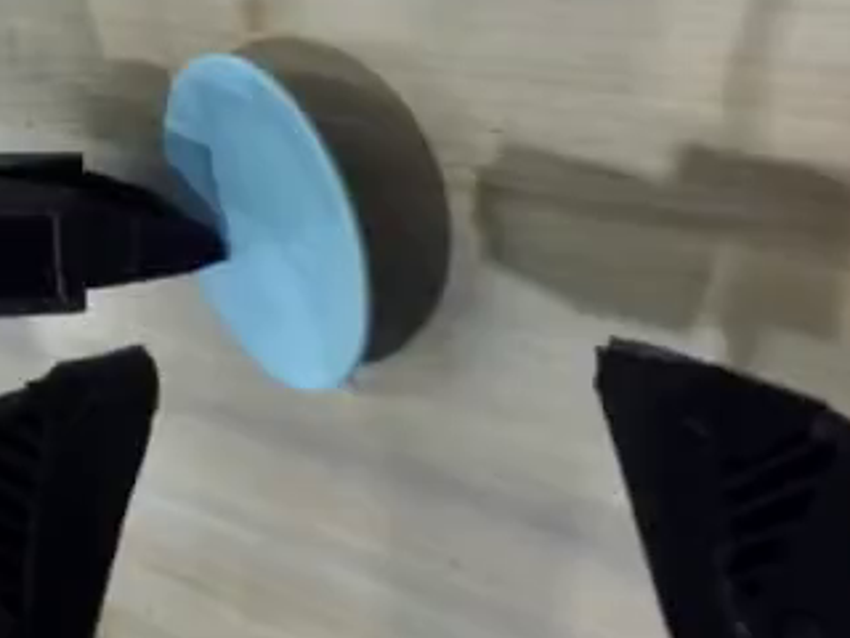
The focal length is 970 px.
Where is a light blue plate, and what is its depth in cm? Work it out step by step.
Position in the image: (243, 144)
Edge pixels: (228, 56), (314, 388)
Size in pixels = sqrt((314 - 228)^2 + (388 - 56)^2) = 343 px
Physical size: about 11.1 cm
Distance = focal length * physical size / size in pixels = 970 * 11.1 / 343 = 31.4 cm
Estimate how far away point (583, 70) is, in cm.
26.5
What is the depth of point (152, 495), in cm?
44.1
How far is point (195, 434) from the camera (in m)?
0.409
